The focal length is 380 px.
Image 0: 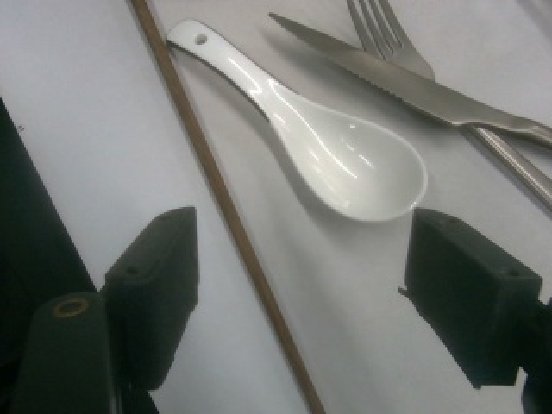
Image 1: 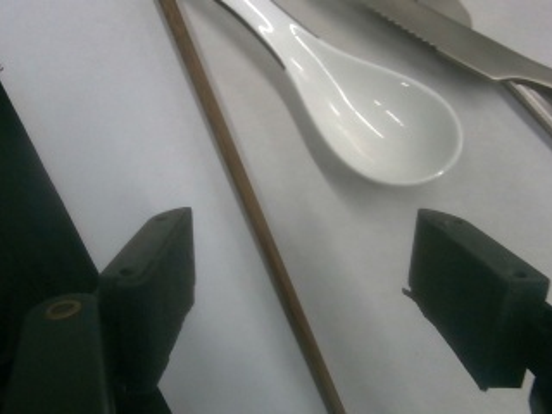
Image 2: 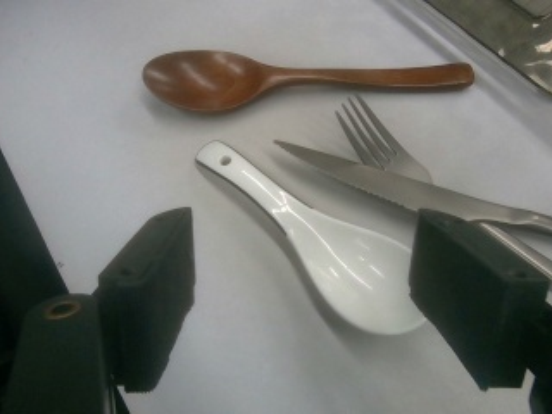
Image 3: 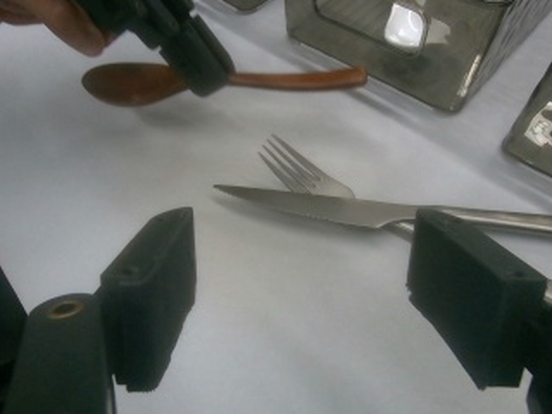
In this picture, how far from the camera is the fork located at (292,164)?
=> approx. 23.9 centimeters
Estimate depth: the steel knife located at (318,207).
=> approx. 21.0 centimeters
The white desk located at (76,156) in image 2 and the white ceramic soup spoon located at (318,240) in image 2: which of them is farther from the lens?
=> the white desk
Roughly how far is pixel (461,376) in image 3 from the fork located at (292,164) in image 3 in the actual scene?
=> approx. 14.5 centimeters
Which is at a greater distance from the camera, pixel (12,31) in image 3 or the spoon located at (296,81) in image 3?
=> pixel (12,31) in image 3
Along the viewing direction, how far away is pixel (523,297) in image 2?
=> approx. 6.7 centimeters
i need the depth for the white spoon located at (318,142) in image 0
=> approx. 15.9 centimeters
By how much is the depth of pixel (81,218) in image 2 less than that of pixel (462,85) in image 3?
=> 3.8 centimeters
